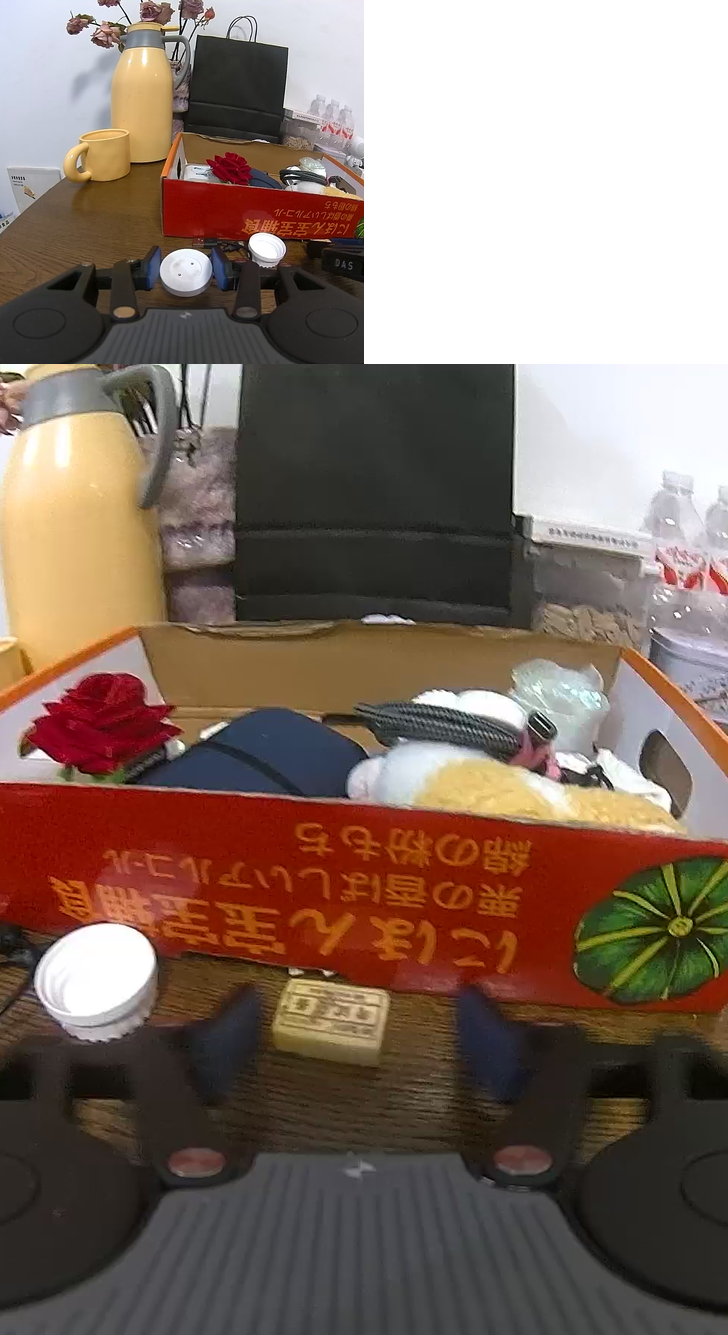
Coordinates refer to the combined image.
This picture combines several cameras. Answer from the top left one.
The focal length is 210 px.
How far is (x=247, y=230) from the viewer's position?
214 millimetres

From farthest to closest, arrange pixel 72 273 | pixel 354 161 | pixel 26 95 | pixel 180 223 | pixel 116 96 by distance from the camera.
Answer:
pixel 26 95 > pixel 354 161 > pixel 116 96 > pixel 180 223 > pixel 72 273

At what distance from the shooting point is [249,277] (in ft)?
0.26

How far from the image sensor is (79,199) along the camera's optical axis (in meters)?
0.30

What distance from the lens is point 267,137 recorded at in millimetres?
532

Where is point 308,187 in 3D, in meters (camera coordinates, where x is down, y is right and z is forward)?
(0.004, 0.183, 0.265)

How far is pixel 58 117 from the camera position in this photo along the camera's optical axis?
710 millimetres

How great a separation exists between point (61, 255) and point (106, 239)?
5.6 cm

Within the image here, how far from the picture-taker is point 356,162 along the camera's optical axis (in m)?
0.56

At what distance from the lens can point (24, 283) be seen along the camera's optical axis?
14.3cm

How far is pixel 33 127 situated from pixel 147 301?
3.079 feet

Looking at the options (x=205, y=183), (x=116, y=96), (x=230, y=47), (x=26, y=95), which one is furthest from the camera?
(x=26, y=95)

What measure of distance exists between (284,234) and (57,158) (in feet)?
2.90

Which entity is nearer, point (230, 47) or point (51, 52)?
point (230, 47)

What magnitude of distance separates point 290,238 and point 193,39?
613mm

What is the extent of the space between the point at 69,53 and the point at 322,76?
2.962 feet

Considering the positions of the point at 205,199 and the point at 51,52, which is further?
the point at 51,52

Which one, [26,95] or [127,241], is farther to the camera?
[26,95]

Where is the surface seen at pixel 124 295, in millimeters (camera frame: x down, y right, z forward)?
(41, -21, 66)

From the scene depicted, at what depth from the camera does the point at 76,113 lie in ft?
2.28

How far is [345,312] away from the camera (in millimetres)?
42

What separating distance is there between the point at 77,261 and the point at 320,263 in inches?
10.49

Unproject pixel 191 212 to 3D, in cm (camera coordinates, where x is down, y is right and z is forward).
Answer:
(3.1, 1.0, 20.8)
